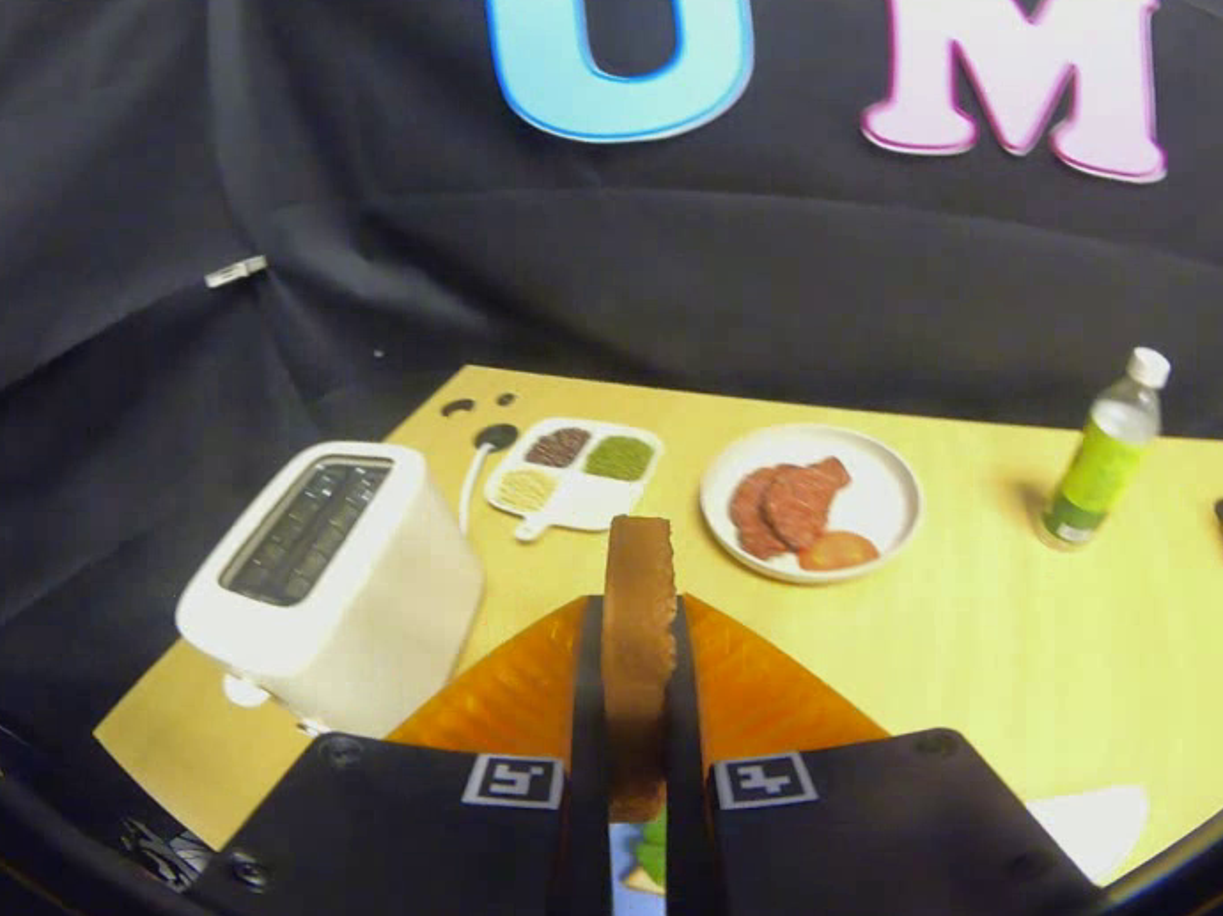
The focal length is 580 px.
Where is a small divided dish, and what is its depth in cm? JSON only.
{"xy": [575, 477], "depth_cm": 56.7}
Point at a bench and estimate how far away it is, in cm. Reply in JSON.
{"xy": [1053, 640], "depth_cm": 33.8}
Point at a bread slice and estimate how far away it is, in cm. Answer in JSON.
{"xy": [637, 621], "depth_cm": 10.7}
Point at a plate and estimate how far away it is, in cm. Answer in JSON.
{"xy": [876, 502], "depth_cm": 51.5}
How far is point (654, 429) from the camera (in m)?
0.660
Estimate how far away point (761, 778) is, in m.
0.065
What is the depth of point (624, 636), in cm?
10.4
